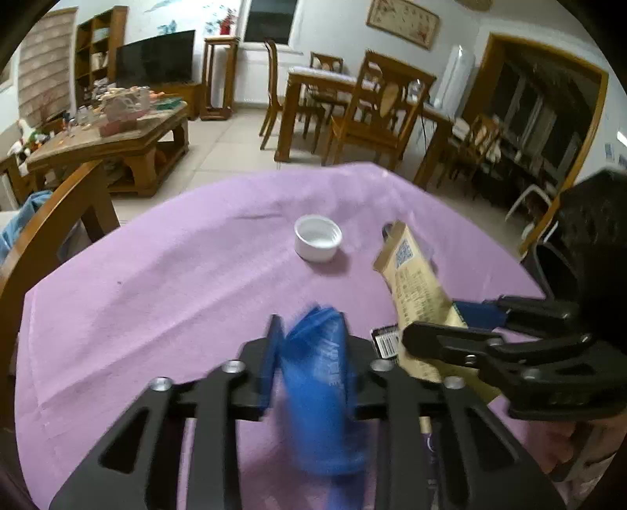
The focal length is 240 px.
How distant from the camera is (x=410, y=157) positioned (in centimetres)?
255.8

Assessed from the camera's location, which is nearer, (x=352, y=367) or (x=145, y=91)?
(x=352, y=367)

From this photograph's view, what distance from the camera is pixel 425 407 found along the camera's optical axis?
2.59 inches

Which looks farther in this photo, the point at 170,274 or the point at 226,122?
the point at 226,122

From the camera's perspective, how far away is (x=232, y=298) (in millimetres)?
145

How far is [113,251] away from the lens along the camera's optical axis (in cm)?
14.6

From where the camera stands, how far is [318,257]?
0.578 feet

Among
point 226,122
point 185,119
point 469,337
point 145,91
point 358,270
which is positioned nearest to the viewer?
point 469,337

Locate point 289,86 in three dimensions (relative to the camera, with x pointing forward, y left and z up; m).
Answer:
(1.381, 0.140, 1.252)

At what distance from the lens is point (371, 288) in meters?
0.172

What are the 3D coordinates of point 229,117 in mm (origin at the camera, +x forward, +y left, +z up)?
(2487, 976, 1793)

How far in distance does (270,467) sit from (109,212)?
953 millimetres

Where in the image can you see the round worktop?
(164, 282)

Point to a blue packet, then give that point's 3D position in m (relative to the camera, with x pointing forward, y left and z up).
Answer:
(321, 392), at (0.088, -0.005, -0.052)

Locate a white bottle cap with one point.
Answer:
(318,237)

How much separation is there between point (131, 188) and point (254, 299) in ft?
5.211

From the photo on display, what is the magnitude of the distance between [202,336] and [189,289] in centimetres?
3.4

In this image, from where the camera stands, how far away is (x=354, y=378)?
0.079 meters

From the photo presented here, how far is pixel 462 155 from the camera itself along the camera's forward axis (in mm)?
2102
